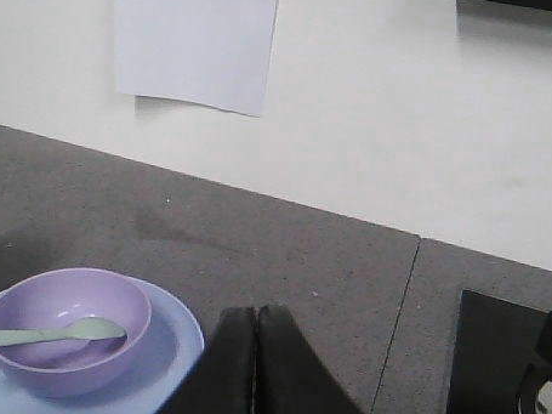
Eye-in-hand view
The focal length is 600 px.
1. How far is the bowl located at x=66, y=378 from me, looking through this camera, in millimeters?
I'd say 442 millimeters.
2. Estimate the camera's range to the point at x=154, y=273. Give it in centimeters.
Roughly 65.4 centimeters.
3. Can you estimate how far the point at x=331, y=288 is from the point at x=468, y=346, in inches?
Roughly 6.0 inches.
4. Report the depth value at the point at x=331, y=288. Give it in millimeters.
About 665 millimeters from the camera.
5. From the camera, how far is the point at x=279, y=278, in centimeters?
Around 67.0 centimeters.
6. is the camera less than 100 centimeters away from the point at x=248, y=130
yes
